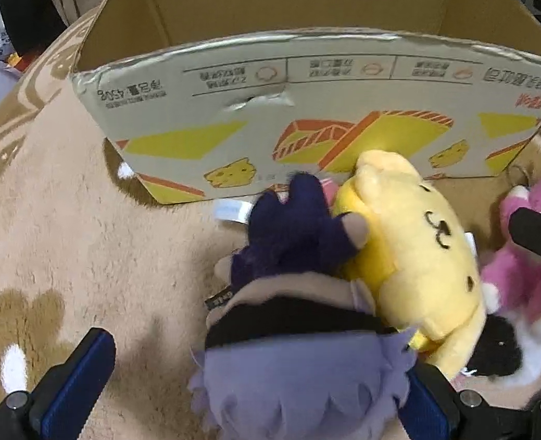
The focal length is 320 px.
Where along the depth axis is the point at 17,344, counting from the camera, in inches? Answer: 5.8
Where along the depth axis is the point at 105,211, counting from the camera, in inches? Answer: 7.5
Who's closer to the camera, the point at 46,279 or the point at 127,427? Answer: point at 127,427
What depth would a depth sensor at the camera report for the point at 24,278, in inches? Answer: 6.8
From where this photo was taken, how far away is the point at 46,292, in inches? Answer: 6.6
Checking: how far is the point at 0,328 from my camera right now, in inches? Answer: 6.1
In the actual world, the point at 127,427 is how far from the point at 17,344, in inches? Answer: 3.8
